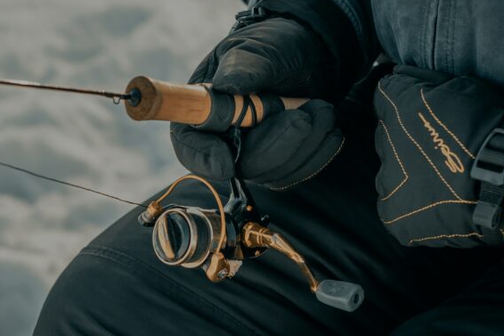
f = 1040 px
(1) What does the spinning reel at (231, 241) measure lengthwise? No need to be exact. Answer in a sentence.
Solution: My estimate is 5 in.
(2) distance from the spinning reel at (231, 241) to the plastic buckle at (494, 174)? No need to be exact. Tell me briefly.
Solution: Roughly 6 in in a straight line.
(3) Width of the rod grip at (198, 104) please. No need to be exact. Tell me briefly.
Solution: 1 in
